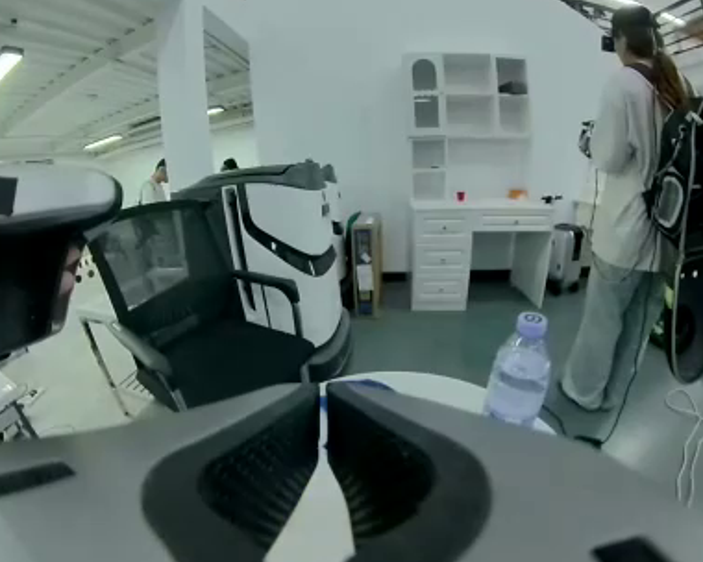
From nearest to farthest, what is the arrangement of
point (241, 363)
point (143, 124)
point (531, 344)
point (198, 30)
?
1. point (531, 344)
2. point (241, 363)
3. point (198, 30)
4. point (143, 124)

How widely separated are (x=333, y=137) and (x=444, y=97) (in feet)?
3.071

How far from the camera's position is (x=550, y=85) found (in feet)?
5.629

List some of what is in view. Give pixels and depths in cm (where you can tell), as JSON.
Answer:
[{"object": "bottle", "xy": [520, 370], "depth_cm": 28.1}, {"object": "standing person", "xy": [637, 211]}, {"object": "black chair", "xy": [204, 302], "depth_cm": 100.3}]

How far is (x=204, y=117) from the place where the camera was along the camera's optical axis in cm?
145.0

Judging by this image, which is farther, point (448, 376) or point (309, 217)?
point (448, 376)

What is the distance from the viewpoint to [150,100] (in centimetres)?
320.8

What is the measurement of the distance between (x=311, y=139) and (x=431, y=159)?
3.310 ft

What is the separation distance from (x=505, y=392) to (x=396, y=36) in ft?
8.285

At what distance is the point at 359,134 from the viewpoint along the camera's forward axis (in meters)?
2.084

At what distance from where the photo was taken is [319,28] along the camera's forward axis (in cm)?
175.7

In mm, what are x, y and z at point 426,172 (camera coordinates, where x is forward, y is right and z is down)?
(2011, 587, -817)

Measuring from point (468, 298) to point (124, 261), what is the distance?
7.151ft

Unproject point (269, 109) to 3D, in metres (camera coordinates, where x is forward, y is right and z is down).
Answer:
(2.076, -0.703, -1.488)

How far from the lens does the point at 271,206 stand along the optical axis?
3.413 ft

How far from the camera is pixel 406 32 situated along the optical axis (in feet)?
5.597

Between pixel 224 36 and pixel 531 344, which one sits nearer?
pixel 531 344

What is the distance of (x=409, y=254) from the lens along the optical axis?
2.450 m
